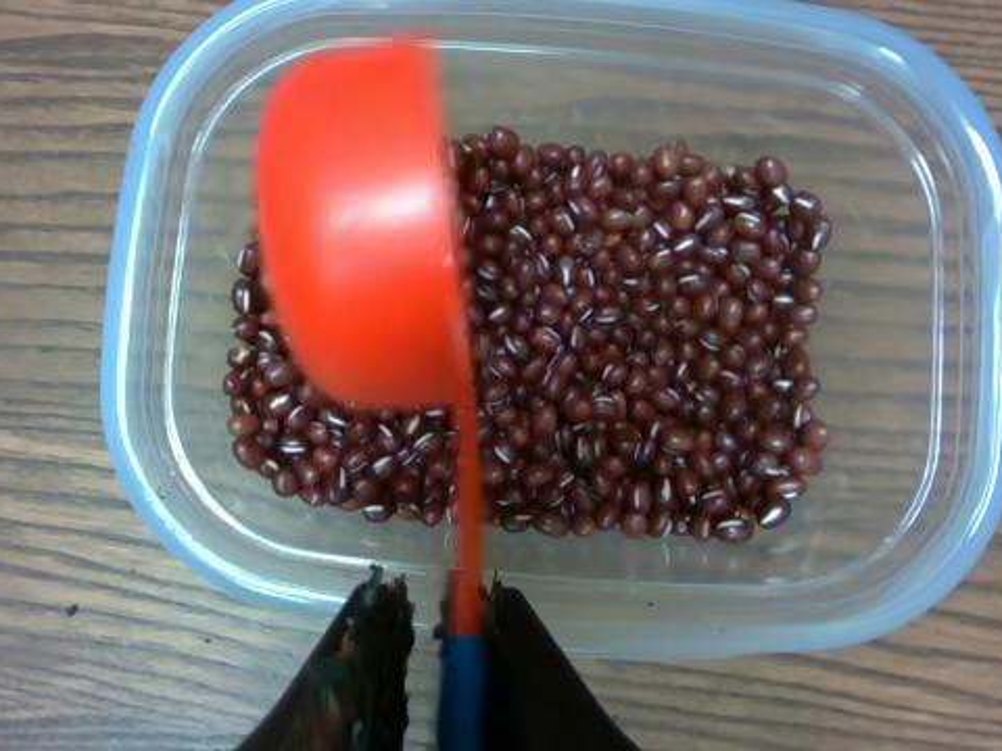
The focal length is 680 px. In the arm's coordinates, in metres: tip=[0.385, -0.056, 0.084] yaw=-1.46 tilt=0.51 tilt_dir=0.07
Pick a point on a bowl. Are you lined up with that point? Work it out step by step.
Bowl: at (785, 80)
Going straight down, the gripper lands at: (446, 526)
Error right in the image ~ 0.098 m
Error up in the image ~ 0.128 m
Image right, in the arm's axes = (cos(yaw), sin(yaw)) = (cos(-1.46), sin(-1.46)) = (0.111, -0.994)
Image up, in the arm's axes = (-sin(yaw), cos(yaw)) = (0.994, 0.111)
Move = error right * image right + error up * image up = 0.098 * (0.111, -0.994) + 0.128 * (0.994, 0.111) = (0.138, -0.083) m
Target = tip + move = (0.385, -0.056) + (0.138, -0.083) = (0.523, -0.139) m
Distance to move = sqrt(0.138**2 + (-0.083)**2) = 0.161 m
Lined up (within 0.02 m)? 0.161 >= 0.02, so no
